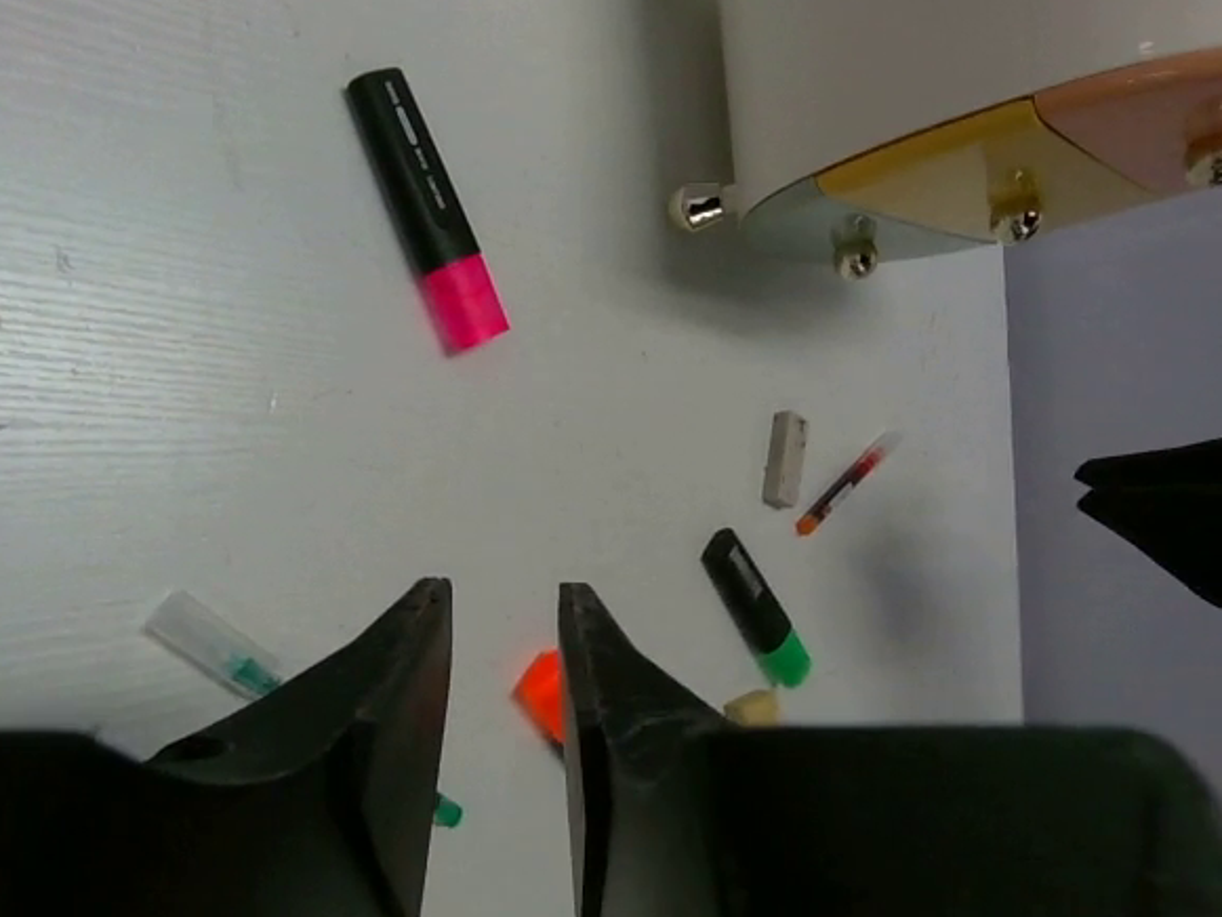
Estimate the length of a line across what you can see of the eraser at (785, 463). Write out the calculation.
True size ≈ 5.8 cm
Edges: (778, 508), (793, 412)
Size in pixels = √((793 - 778)² + (508 - 412)²) = 97 px
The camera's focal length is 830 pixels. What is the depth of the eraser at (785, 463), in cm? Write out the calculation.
Distance from the camera = focal length · true size / size in pixels = 830 · 5.8 / 97 = 49.6 cm
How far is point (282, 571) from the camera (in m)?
0.282
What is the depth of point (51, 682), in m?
0.234
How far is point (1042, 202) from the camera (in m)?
0.377
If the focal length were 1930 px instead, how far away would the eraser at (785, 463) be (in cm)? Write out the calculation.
Distance from the camera = focal length · true size / size in pixels = 1930 · 5.8 / 97 = 115.4 cm
